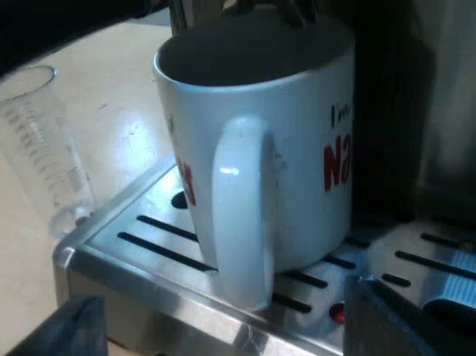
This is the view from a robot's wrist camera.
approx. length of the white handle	2.8 inches
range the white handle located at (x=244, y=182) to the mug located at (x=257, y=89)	1.4 inches
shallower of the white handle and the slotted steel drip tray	the white handle
